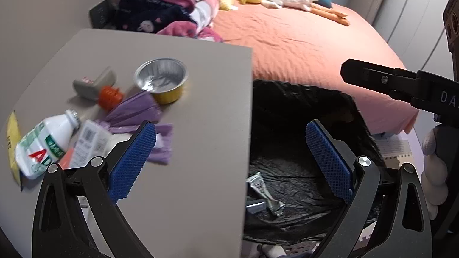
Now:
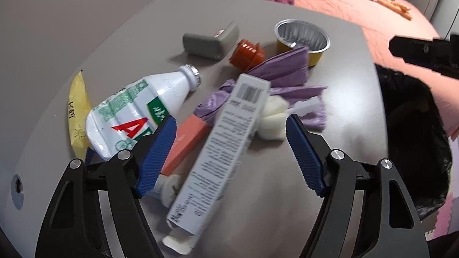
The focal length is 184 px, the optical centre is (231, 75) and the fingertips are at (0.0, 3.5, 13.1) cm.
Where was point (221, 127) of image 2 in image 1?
[74, 158]
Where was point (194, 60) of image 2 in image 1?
[83, 101]
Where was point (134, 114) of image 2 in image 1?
[39, 146]
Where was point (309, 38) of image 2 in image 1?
[176, 73]
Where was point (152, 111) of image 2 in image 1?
[48, 144]
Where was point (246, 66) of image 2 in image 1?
[109, 108]
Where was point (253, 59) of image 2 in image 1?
[113, 102]
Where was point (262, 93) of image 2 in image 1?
[95, 135]
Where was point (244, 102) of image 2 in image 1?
[85, 141]
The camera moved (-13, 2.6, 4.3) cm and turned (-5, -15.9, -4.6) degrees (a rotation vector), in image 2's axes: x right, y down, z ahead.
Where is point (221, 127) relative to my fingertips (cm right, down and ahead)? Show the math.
Same point in image 1: (74, 158)
Lens distortion: too large to triangulate
Depth by eye ≈ 13.9 cm
Right of the camera ≈ -0.8 cm
Down from the camera ≈ 4.1 cm
Offset = (right, down, depth) - fingertips = (-0.8, 4.1, 13.9) - (0.0, 3.5, 13.1) = (-0.8, 0.6, 0.8) cm
Between the fingers? maybe
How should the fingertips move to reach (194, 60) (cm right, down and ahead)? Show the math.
Same point in image 1: (83, 101)
Lens distortion: too large to triangulate
Depth by eye ≈ 25.8 cm
Right of the camera ≈ -5.4 cm
Down from the camera ≈ -2.1 cm
Offset = (right, down, depth) - fingertips = (-5.4, -2.1, 25.8) - (0.0, 3.5, 13.1) = (-5.4, -5.6, 12.7) cm
Between the fingers? no
